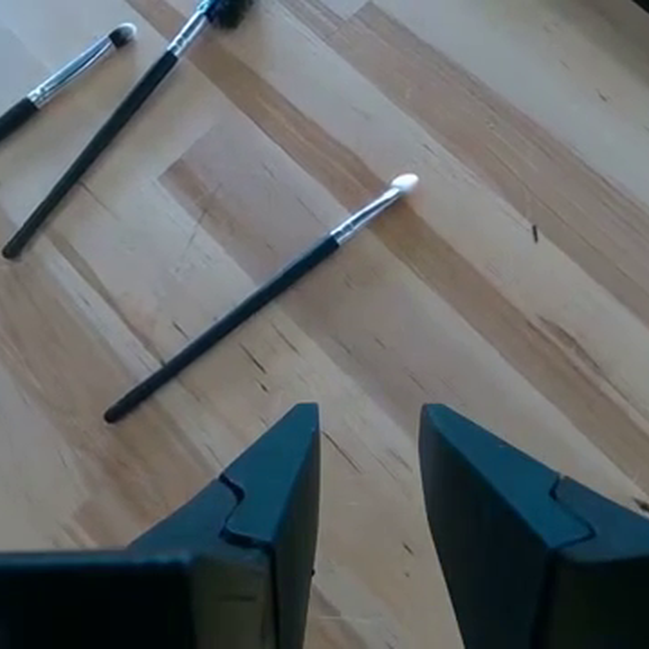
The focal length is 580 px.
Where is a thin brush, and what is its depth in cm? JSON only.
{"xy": [318, 253], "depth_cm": 21.9}
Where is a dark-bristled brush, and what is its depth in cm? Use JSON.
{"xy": [26, 109], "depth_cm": 23.5}
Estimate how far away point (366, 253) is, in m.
0.218
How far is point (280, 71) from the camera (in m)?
0.234
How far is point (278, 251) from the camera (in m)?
0.221
